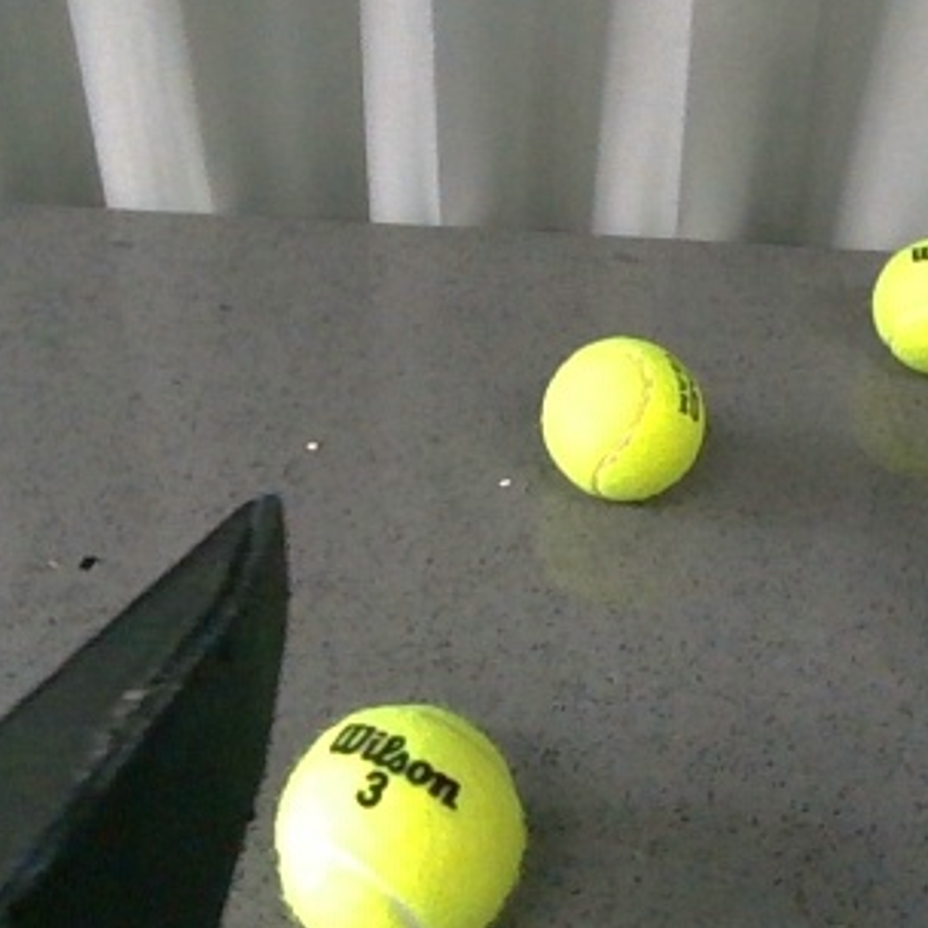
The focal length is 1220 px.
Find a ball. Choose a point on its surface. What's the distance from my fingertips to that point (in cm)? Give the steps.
Where the fingertips would meet: pixel (651, 549), depth ≈ 10.2 cm
Ball: pixel (401, 822), depth ≈ 31.3 cm
Ahead = object depth - fingertip depth = 31.3 - 10.2 = 21.1 cm
Right of the fingertips ≈ -4.6 cm
Down from the fingertips ≈ 11.5 cm
Total distance = √(ahead² + right² + down²) = √(21.1² + (-4.6)² + 11.5²) = 24.5 cm
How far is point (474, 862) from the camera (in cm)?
31.9
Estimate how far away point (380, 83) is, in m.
0.67
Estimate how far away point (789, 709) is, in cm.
42.7
